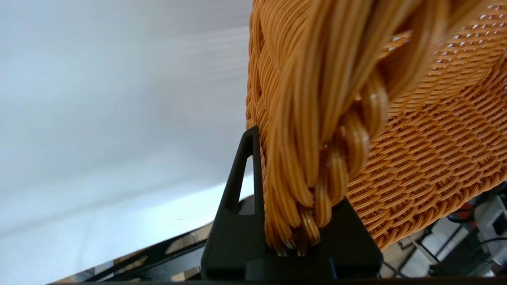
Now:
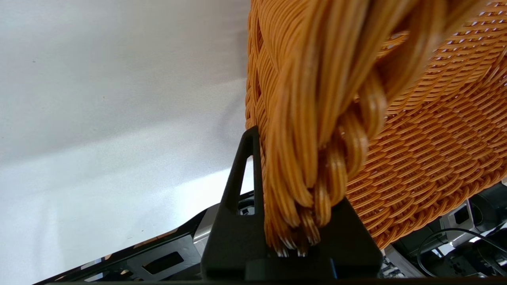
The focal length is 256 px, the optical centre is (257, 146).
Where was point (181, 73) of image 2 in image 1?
[232, 44]
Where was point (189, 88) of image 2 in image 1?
[237, 59]
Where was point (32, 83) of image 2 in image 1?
[128, 42]
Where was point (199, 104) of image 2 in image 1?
[243, 77]
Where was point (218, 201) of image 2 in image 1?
[251, 192]
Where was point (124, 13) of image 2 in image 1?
out of view
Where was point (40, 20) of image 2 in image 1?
out of view
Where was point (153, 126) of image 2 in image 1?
[205, 94]
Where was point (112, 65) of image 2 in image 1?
[184, 31]
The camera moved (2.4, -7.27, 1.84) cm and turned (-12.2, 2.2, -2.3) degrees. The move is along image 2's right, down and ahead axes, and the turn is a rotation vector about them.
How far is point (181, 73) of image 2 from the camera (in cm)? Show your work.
Same point in image 1: (232, 44)
Lens distortion: small
Corrected for the turn = (232, 44) rotated by (12.2, -2.2, 2.3) degrees = (224, -28)
Shift in y = -28 - 73 = -101 px
Pixels from centre = -28 - 146 = -174 px
Depth = (focal length · move down - pixels from centre · move ahead) / shift = (256 · (-7.27) - (-174) · 1.84) / (-101) = (-1861.12 - (-320.16)) / (-101) = -1540.96 / (-101) = 15.3 cm
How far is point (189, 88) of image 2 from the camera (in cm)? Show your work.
Same point in image 1: (237, 59)
Lens distortion: small
Corrected for the turn = (237, 59) rotated by (12.2, -2.2, 2.3) degrees = (229, -9)
Shift in y = -9 - 88 = -97 px
Pixels from centre = -9 - 146 = -155 px
Depth = (focal length · move down - pixels from centre · move ahead) / shift = (256 · (-7.27) - (-155) · 1.84) / (-97) = (-1861.12 - (-285.2)) / (-97) = -1575.92 / (-97) = 16.2 cm
